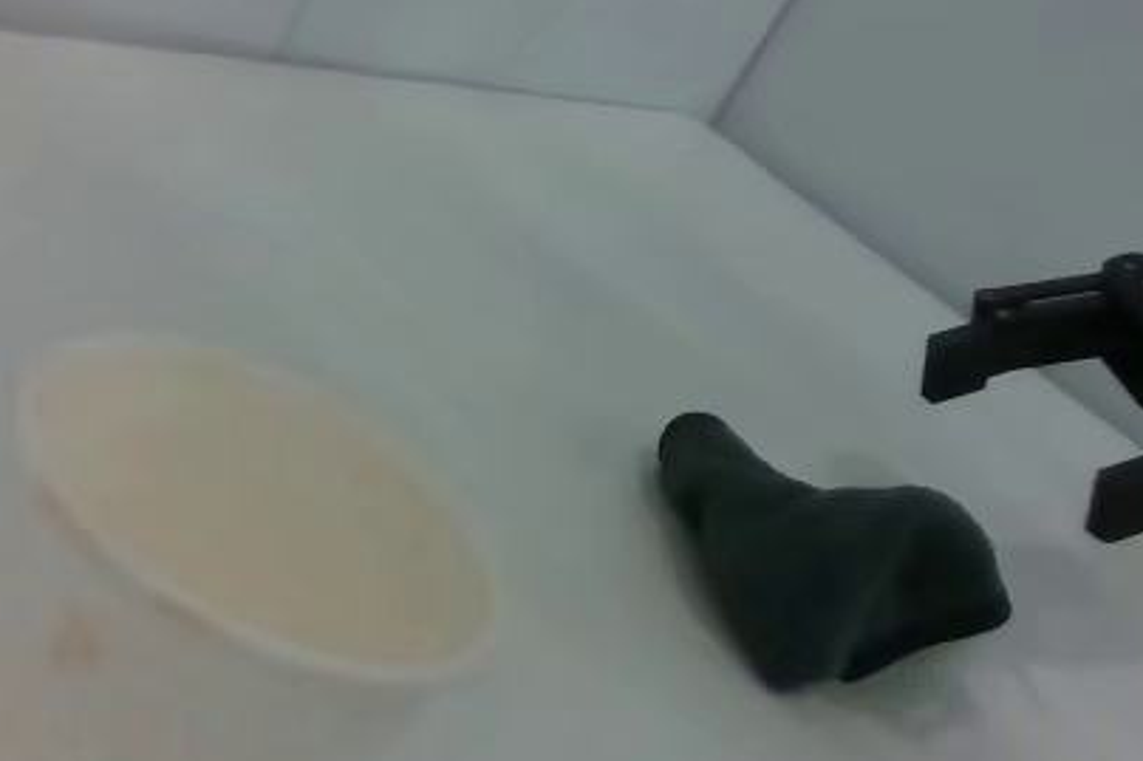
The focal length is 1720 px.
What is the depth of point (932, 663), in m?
0.523
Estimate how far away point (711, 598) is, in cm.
48.0
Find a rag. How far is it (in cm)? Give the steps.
Pixel: (836, 564)
Endpoints: (697, 575), (927, 488)
Span in the image = √((927 - 697)² + (575 - 488)²) = 246 px
True span ≈ 6.9 cm
Distance = focal length × true span / span in the image = 1720 × 6.9 / 246 = 48.2 cm
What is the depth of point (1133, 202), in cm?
85.9
